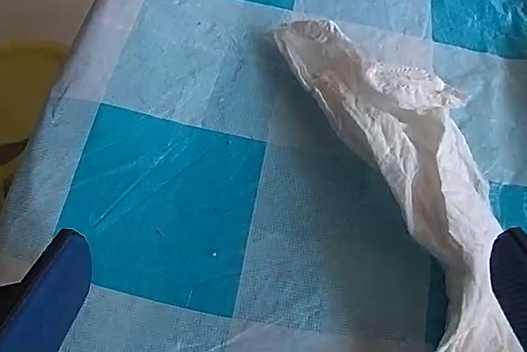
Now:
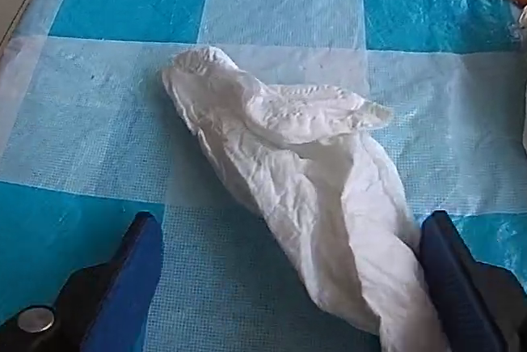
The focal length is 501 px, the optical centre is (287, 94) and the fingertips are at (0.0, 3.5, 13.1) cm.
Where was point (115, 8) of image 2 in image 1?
out of view
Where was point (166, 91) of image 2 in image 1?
[278, 50]
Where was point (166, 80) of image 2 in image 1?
[278, 40]
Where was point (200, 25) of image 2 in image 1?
out of view
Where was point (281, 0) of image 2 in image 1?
out of view
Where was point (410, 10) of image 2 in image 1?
[467, 14]
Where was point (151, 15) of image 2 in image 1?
out of view
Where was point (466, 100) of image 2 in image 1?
[507, 95]
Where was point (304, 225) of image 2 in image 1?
[408, 171]
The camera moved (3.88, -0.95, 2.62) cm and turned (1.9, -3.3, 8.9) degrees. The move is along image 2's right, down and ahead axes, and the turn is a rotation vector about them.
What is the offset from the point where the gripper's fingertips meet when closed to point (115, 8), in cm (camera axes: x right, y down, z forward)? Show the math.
Match in image 1: out of view, so can't triangulate
Estimated depth ≈ 17.2 cm
Right of the camera ≈ -6.2 cm
Down from the camera ≈ -3.1 cm
Offset = (right, down, depth) − fingertips = (-6.2, -3.1, 17.2) − (0.0, 3.5, 13.1) = (-6.2, -6.6, 4.1) cm
Is that point where the fingertips would close? no
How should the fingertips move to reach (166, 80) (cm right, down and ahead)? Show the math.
Match in image 1: (278, 40)
Lens distortion: small
Corrected for the turn = (278, 40) rotated by (-1.9, 3.3, -8.9) degrees = (300, 56)
Shift in x = 300 − 166 = 134 px
Pixels from centre = 300 − 287 = 13 px
Depth = (focal length × move right − pixels from centre × move ahead) ÷ shift = (501 × 3.88 − 13 × 2.62) ÷ 134 = (1943.88 − 34.06) ÷ 134 = 1909.82 ÷ 134 = 14.3 cm
Right of the camera = (x − centre x) × depth ÷ focal length = (166 − 287) × 14.3 ÷ 501 = -3.5 cm
Down from the camera = (y − centre y) × depth ÷ focal length = (80 − 94) × 14.3 ÷ 501 = -0.4 cm
Offset = (right, down, depth) − fingertips = (-3.5, -0.4, 14.3) − (0.0, 3.5, 13.1) = (-3.5, -3.9, 1.2) cm
Is that point where the fingertips would close? no
